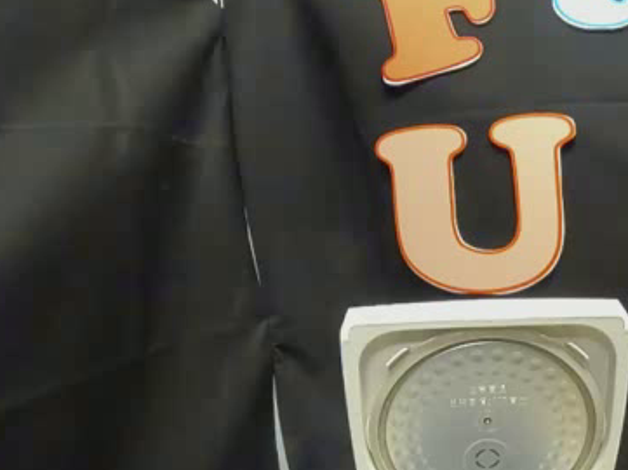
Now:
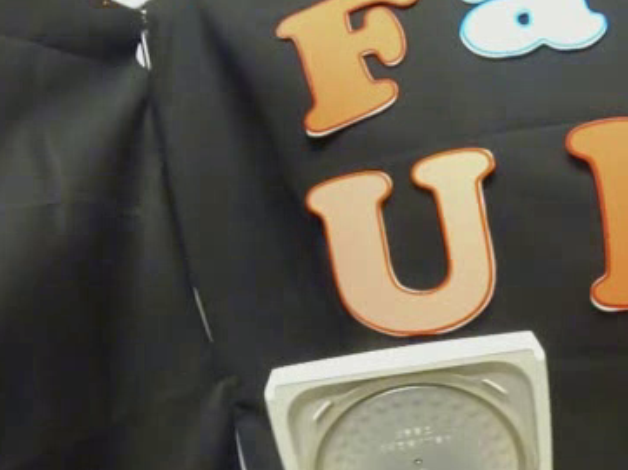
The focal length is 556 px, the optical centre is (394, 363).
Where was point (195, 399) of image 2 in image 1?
[236, 337]
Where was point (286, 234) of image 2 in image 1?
[350, 179]
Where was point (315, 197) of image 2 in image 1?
[385, 145]
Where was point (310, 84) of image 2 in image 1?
[391, 33]
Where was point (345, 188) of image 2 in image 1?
[417, 139]
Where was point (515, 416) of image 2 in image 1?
[593, 384]
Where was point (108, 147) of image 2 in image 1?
[176, 78]
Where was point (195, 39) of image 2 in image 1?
out of view
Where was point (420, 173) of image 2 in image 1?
[498, 132]
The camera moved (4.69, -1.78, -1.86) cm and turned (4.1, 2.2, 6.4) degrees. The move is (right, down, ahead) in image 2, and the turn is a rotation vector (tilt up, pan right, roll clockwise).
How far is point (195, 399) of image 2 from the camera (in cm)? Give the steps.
Match in image 1: (236, 337)
Lens distortion: too large to triangulate
Estimated depth ≈ 98.3 cm
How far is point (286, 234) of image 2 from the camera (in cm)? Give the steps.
Match in image 1: (350, 179)
Lens distortion: too large to triangulate
Estimated depth ≈ 97.5 cm
